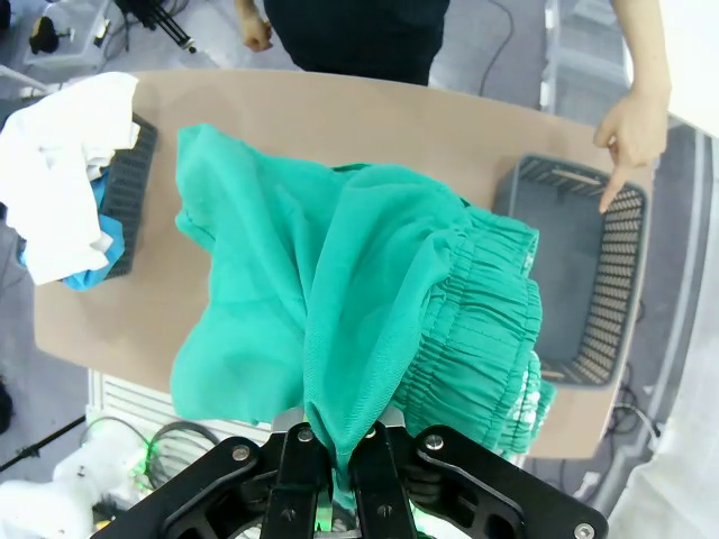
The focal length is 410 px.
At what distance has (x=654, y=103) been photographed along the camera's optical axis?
348mm

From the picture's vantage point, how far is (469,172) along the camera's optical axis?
621mm

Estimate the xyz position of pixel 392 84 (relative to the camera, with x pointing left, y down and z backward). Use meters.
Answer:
(-0.054, -0.323, -0.615)

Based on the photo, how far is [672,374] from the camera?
145.6 cm

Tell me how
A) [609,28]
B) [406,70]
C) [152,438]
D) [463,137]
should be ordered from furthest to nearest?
[609,28] > [152,438] > [406,70] > [463,137]

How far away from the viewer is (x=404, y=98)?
2.023 ft

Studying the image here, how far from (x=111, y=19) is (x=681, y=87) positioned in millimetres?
2260

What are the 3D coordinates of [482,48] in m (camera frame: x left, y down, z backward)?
(-0.501, -0.950, -1.426)

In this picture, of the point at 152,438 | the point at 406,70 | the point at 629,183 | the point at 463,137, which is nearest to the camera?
the point at 629,183

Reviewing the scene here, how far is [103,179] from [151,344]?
1.019ft

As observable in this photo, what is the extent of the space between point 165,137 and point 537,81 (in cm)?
144.5

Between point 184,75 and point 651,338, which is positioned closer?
point 184,75

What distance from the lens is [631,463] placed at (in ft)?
4.899

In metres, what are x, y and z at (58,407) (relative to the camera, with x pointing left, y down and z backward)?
(1.594, 0.663, -1.681)

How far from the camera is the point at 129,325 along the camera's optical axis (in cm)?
67.8

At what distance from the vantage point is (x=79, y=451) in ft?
2.294

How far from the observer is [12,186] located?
0.484m

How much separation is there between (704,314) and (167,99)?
2046 mm

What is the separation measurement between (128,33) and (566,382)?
7.171 feet

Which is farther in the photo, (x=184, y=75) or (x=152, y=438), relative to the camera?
(x=152, y=438)

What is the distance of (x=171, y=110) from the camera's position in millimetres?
639

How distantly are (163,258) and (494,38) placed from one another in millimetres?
1524

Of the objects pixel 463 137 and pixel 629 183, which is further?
pixel 463 137
